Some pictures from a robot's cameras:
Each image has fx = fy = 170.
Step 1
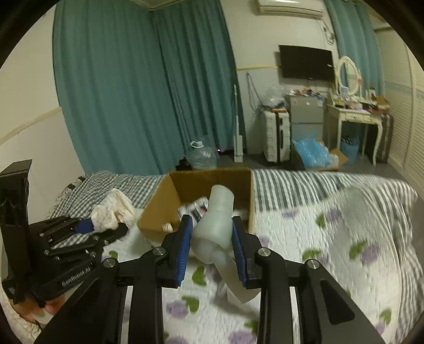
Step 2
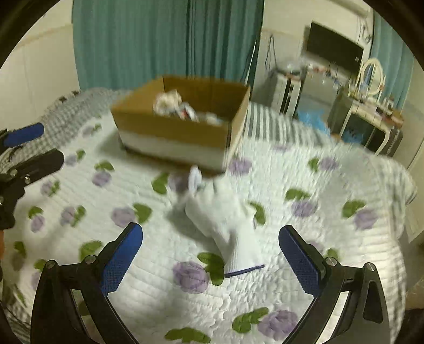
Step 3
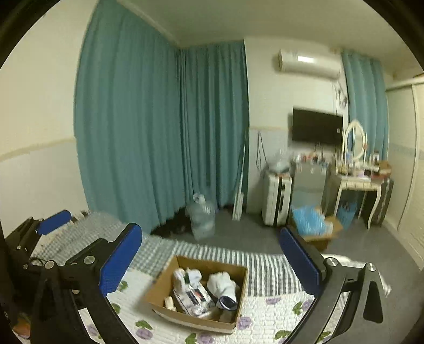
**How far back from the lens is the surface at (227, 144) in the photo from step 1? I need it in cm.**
Judging by eye, the surface at (227, 144) in the photo from step 1 is 230 centimetres from the camera.

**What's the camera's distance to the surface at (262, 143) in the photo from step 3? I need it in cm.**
The camera sees the surface at (262, 143) in the photo from step 3 at a depth of 200 centimetres.

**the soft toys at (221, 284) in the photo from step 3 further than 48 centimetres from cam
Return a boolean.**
false

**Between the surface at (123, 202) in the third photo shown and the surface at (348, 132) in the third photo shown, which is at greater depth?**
Of the surface at (123, 202) in the third photo shown and the surface at (348, 132) in the third photo shown, the more remote from the camera is the surface at (348, 132) in the third photo shown.

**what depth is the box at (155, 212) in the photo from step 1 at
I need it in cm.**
Seen from the camera, the box at (155, 212) in the photo from step 1 lies at a depth of 35 centimetres.

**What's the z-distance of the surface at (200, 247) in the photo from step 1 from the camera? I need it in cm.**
The distance between the lens and the surface at (200, 247) in the photo from step 1 is 10 centimetres.

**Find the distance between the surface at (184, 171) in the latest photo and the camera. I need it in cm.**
The range from the camera to the surface at (184, 171) in the latest photo is 231 centimetres.

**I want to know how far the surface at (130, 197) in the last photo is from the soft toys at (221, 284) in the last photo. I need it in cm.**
From the surface at (130, 197) in the last photo to the soft toys at (221, 284) in the last photo it is 121 centimetres.

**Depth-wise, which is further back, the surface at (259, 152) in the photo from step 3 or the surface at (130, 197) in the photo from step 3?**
Between the surface at (259, 152) in the photo from step 3 and the surface at (130, 197) in the photo from step 3, the more distant from the lens is the surface at (259, 152) in the photo from step 3.

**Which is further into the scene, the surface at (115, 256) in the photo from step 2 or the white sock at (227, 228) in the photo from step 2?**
From the camera's viewpoint, the farther of the surface at (115, 256) in the photo from step 2 and the white sock at (227, 228) in the photo from step 2 is the white sock at (227, 228) in the photo from step 2.

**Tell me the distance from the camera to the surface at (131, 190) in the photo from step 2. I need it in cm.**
The distance from the camera to the surface at (131, 190) in the photo from step 2 comes out to 27 centimetres.

